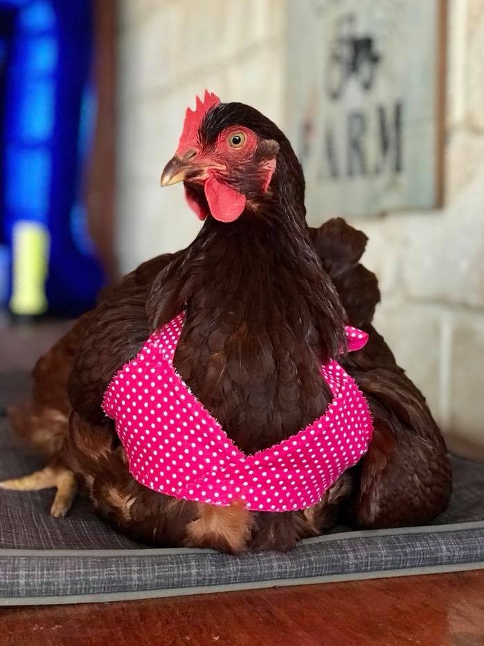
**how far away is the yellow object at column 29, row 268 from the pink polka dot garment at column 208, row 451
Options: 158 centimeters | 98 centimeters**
158 centimeters

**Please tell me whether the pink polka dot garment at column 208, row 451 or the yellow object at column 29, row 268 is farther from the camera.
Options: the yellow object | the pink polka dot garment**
the yellow object

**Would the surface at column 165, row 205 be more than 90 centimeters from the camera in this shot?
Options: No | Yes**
Yes

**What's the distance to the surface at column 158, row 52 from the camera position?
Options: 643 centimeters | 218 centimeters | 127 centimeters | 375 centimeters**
218 centimeters

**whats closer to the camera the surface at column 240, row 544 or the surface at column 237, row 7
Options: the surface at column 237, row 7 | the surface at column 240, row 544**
the surface at column 240, row 544

